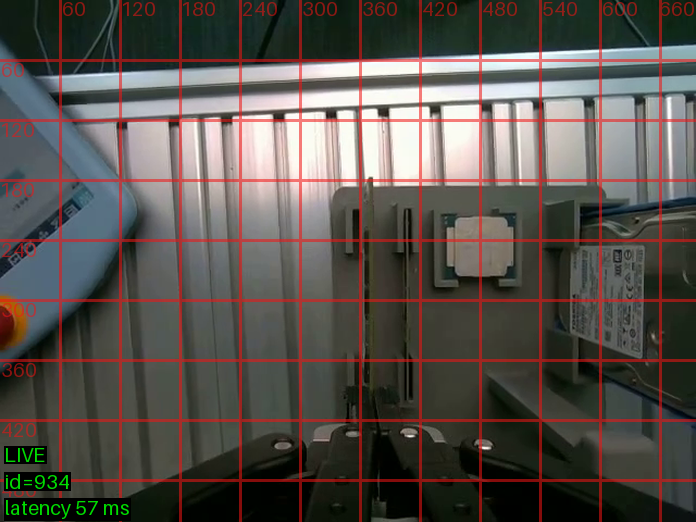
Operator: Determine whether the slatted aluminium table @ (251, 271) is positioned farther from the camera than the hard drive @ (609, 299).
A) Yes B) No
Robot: A
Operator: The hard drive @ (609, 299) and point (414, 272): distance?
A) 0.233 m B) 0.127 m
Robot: B
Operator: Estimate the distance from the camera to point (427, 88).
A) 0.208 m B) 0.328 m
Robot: B
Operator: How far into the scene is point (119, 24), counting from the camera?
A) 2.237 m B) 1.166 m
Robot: B
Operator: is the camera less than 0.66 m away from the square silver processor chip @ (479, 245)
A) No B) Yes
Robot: B
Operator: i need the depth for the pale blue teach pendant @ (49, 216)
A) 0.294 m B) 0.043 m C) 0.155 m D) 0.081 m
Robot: A
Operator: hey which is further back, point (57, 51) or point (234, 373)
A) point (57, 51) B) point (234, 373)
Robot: A
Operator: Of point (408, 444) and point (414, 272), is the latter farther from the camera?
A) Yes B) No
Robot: A
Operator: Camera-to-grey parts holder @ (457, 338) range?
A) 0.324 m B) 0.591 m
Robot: A
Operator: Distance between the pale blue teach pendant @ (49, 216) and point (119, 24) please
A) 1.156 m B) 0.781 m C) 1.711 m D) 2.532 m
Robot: A
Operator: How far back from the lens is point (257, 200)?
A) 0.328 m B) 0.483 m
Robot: A
